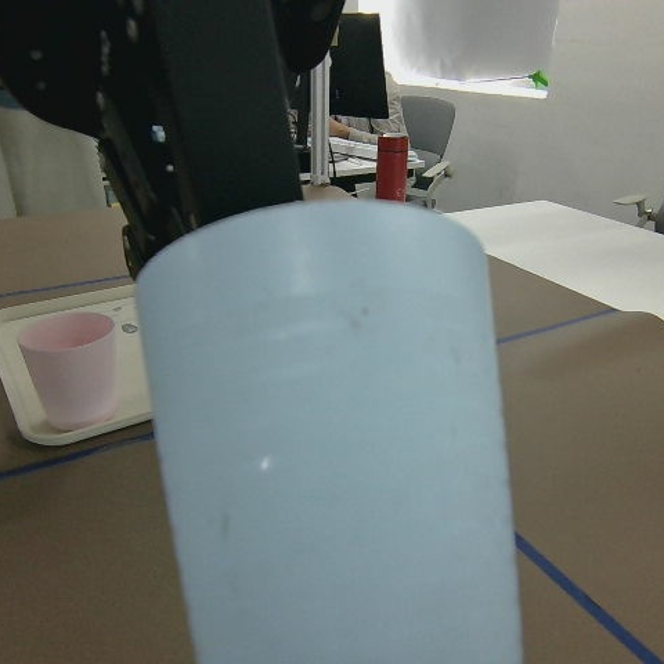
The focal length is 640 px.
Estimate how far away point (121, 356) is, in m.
0.674
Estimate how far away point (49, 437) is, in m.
0.524
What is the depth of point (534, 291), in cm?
87.3
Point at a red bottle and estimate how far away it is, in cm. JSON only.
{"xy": [392, 144], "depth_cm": 129.4}
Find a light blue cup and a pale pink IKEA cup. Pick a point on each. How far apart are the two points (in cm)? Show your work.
Light blue cup: pixel (317, 335), depth ≈ 10.0 cm
Pale pink IKEA cup: pixel (68, 352), depth ≈ 50.7 cm
Difference in the image plane ≈ 21.8 cm
Depth difference = 50.7 - 10.0 = 40.7 cm
Total distance = √(difference in the image plane² + depth difference²) = √(21.8² + 40.7²) = 46.2 cm
